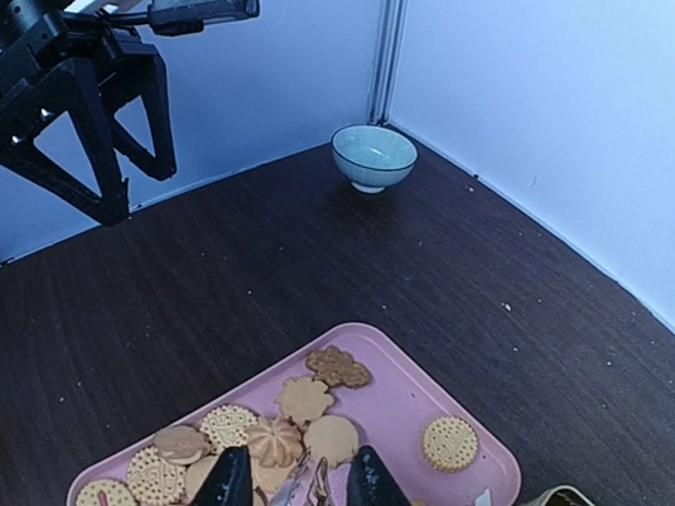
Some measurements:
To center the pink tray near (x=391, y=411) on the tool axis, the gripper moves 8.0 cm to the right and 18.0 cm down.
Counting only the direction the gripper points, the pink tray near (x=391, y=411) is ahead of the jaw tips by 18.1 cm.
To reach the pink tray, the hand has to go right.
